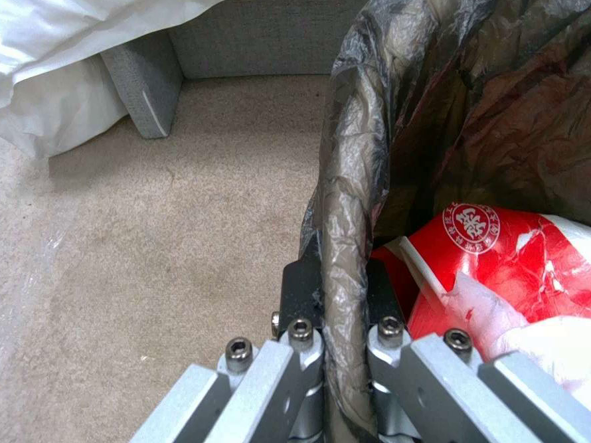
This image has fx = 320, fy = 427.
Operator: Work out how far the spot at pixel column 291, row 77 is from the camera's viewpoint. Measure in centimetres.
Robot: Estimated at 69.2 centimetres.
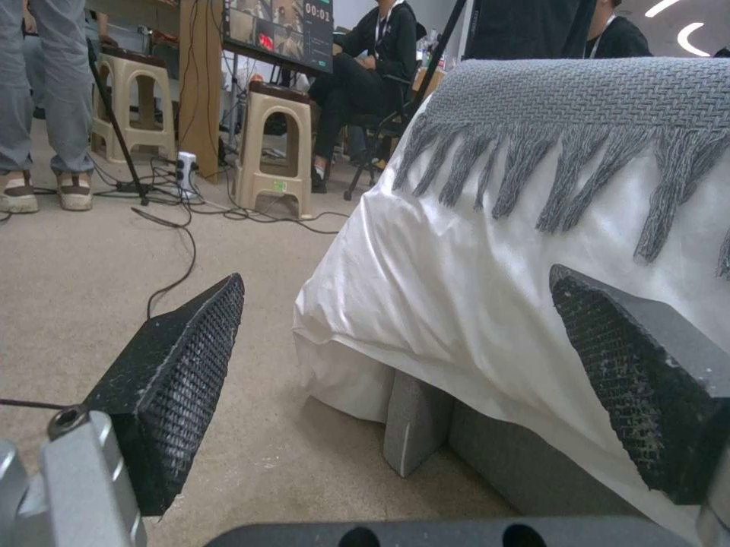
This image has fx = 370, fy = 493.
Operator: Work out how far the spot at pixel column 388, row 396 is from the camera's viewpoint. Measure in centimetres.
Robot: Estimated at 76.6 centimetres.
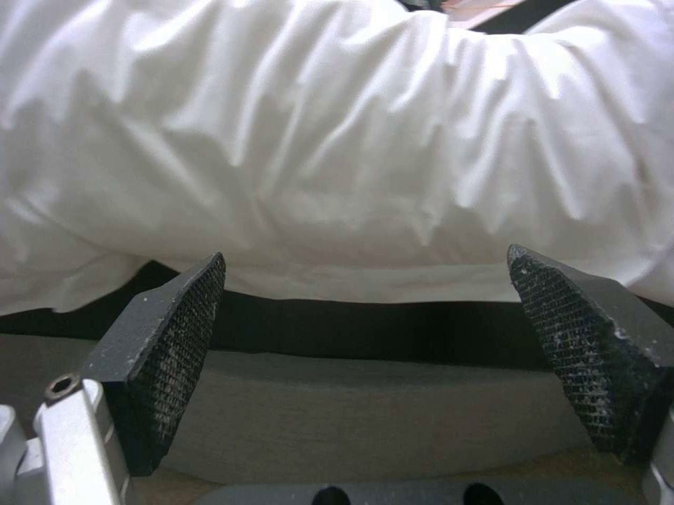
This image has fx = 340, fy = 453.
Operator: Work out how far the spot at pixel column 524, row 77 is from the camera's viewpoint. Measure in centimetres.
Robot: Estimated at 37.3 centimetres.
